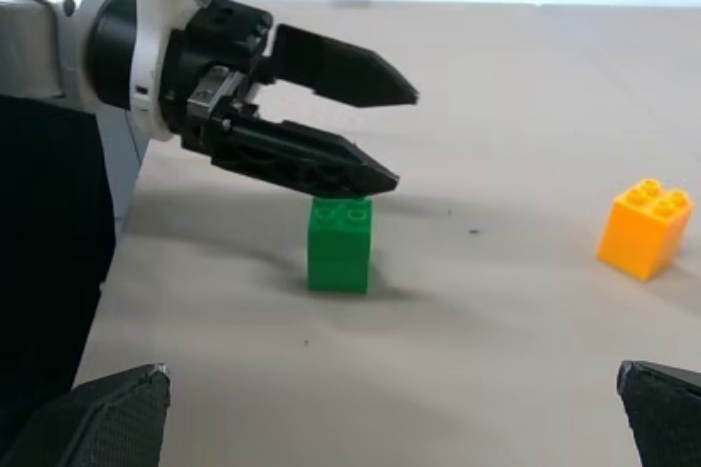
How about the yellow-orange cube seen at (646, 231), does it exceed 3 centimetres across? yes
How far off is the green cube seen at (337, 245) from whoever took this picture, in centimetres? 31.7
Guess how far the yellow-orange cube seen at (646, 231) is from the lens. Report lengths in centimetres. 33.5
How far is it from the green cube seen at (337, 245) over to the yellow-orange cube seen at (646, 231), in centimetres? 15.7
